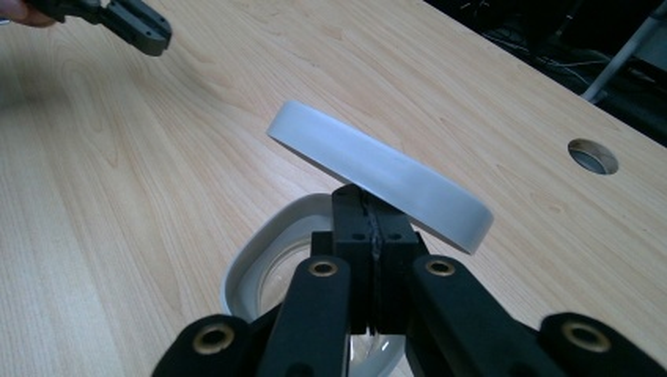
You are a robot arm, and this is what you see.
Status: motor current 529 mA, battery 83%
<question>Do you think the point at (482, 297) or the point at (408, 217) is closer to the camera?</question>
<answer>That's the point at (482, 297).</answer>
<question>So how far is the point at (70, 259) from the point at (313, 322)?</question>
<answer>My estimate is 25.5 centimetres.</answer>
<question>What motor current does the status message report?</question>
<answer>The motor current is 529 mA.</answer>
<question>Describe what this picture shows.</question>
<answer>A black gripper holds a pale grey lid tilted above a matching open container on a light wood-effect table.</answer>
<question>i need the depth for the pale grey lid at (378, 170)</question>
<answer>Roughly 8.8 centimetres from the viewpoint.</answer>
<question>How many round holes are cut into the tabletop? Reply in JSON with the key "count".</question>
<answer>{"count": 1}</answer>
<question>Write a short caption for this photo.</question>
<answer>Gripper holding a lid over a container</answer>
